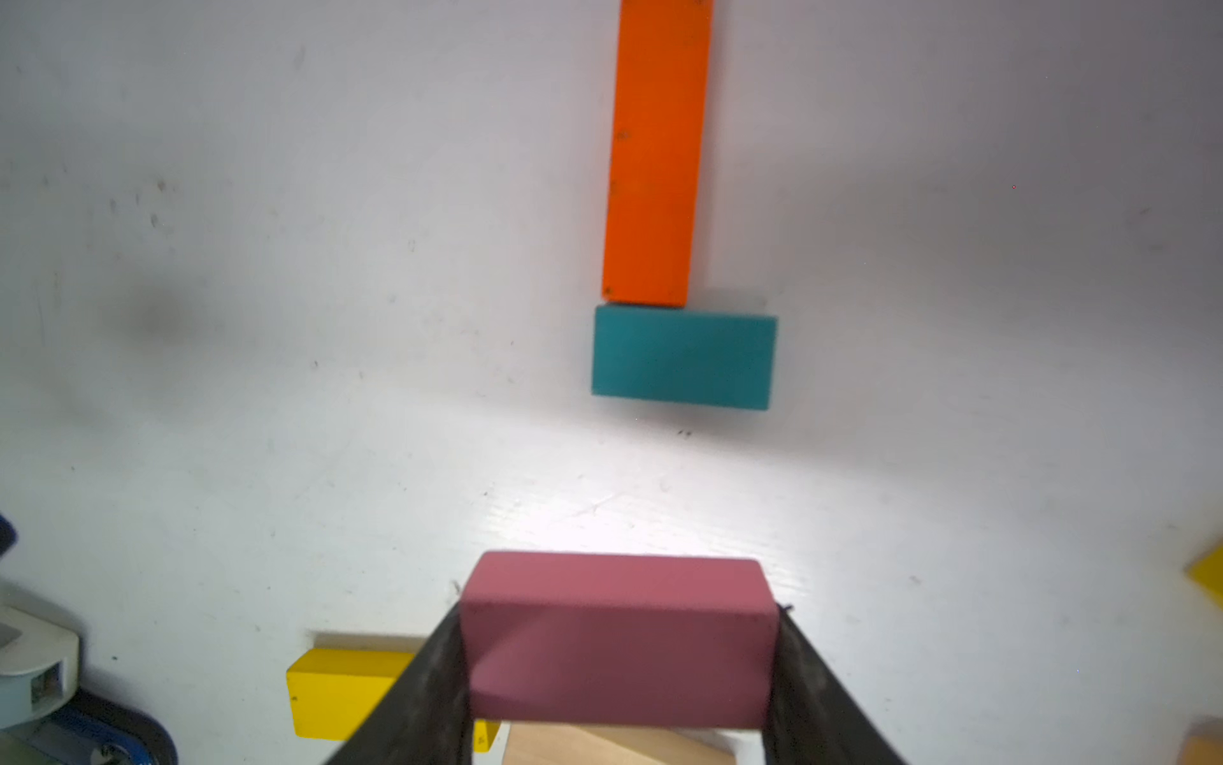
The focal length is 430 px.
> Figure out the length of the short teal block at (x=683, y=358). Answer in mm. No need to be exact.
58 mm
> Estimate the camera's range to the long orange block at (x=654, y=151). Answer in mm. No need to be exact.
134 mm
